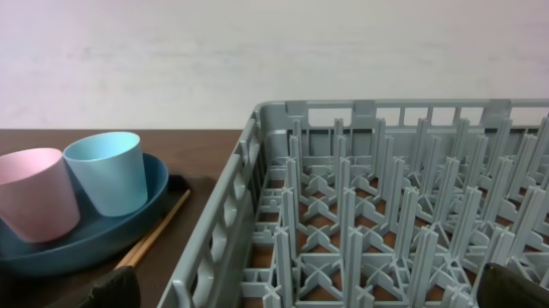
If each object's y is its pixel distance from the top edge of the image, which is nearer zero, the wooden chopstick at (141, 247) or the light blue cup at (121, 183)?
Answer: the light blue cup
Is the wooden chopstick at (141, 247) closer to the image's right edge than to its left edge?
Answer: no
